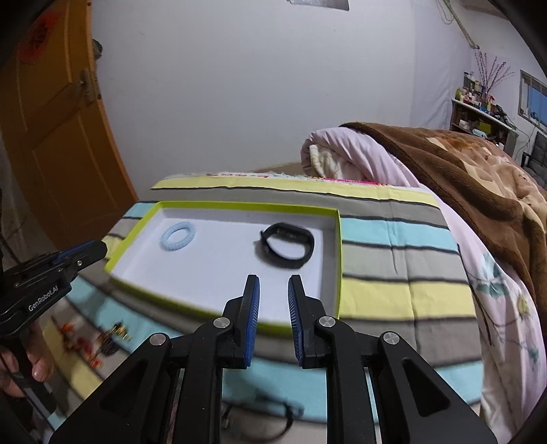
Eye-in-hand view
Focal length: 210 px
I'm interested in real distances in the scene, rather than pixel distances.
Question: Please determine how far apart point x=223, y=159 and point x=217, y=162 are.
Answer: About 0.04 metres.

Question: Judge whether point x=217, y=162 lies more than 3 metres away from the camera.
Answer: No.

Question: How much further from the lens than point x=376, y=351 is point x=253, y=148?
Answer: About 1.17 metres.

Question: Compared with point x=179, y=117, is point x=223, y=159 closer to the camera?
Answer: No.

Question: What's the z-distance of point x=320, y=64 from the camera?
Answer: About 0.94 metres.

